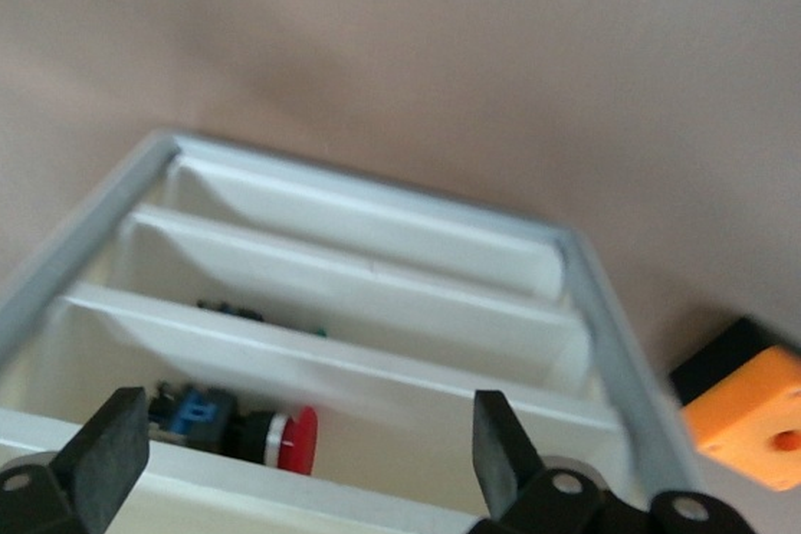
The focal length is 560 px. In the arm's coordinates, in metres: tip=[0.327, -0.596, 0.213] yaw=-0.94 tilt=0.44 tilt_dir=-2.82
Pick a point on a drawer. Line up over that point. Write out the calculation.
Drawer: at (355, 183)
Spot straight below the gripper: (375, 139)
Offset right in the image ≈ -0.011 m
Offset up in the image ≈ -0.024 m
Image right, in the arm's axes = (cos(yaw), sin(yaw)) = (cos(-0.94), sin(-0.94)) = (0.590, -0.808)
Image up, in the arm's axes = (-sin(yaw), cos(yaw)) = (0.808, 0.590)
Move = offset right × image right + offset up × image up = -0.011 × (0.590, -0.808) + (-0.024) × (0.808, 0.590) = (-0.026, -0.005) m
New position = tip + move = (0.327, -0.596) + (-0.026, -0.005) = (0.301, -0.601) m
Distance to move = √((-0.026)² + (-0.005)²) = 0.026 m
Lined up before the move (within 0.02 m)? 0.026 ≥ 0.02, so no
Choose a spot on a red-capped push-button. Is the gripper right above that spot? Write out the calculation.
Red-capped push-button: at (258, 431)
Spot straight below the gripper: (375, 139)
Offset right in the image ≈ -0.037 m
Offset up in the image ≈ -0.072 m
Image right, in the arm's axes = (cos(yaw), sin(yaw)) = (cos(-0.94), sin(-0.94)) = (0.590, -0.808)
Image up, in the arm's axes = (-sin(yaw), cos(yaw)) = (0.808, 0.590)
Move = offset right × image right + offset up × image up = -0.037 × (0.590, -0.808) + (-0.072) × (0.808, 0.590) = (-0.080, -0.013) m
New position = tip + move = (0.327, -0.596) + (-0.080, -0.013) = (0.247, -0.609) m
Distance to move = √((-0.080)² + (-0.013)²) = 0.081 m
Lined up (within 0.02 m)? 0.081 ≥ 0.02, so no
